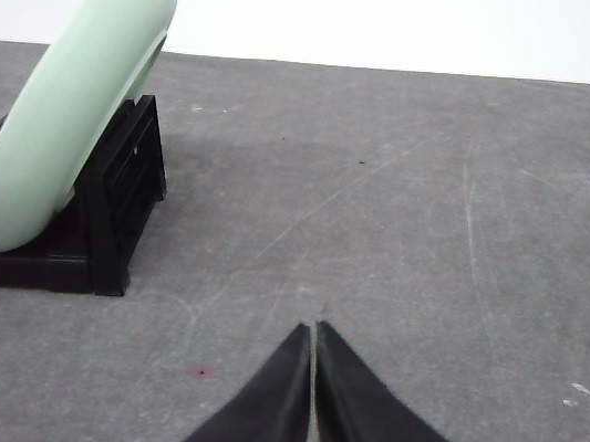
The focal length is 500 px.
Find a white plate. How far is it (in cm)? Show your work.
Position in the image: (96, 66)
Opposite edges: (29, 79), (104, 127)
Size in pixels = sqrt((104 - 29)**2 + (127 - 79)**2) = 89 px
True size ~ 3.7 cm
Distance = focal length * true size / size in pixels = 500 * 3.7 / 89 = 20.8 cm
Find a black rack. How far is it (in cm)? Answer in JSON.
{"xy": [82, 254], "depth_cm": 28.0}
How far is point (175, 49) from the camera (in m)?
0.680
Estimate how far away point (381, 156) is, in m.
0.463
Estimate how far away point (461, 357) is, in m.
0.268
